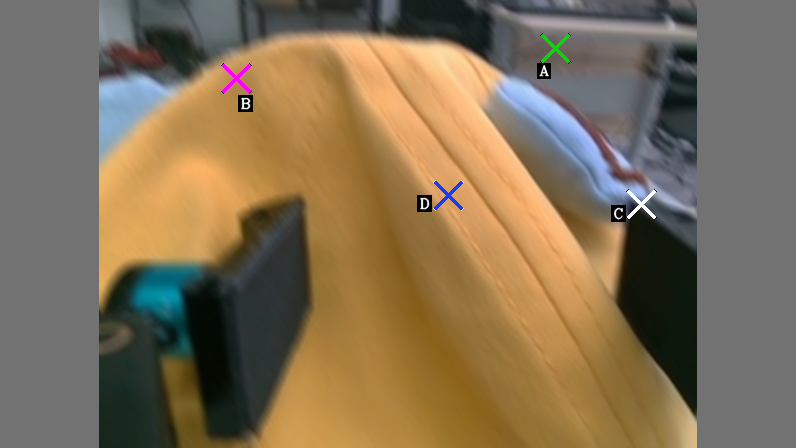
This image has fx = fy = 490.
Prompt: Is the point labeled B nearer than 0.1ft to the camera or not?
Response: nope

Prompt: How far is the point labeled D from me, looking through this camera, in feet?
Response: ~0.3ft

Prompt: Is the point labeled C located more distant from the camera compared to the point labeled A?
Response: nope

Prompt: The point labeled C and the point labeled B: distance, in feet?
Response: ~0.3ft

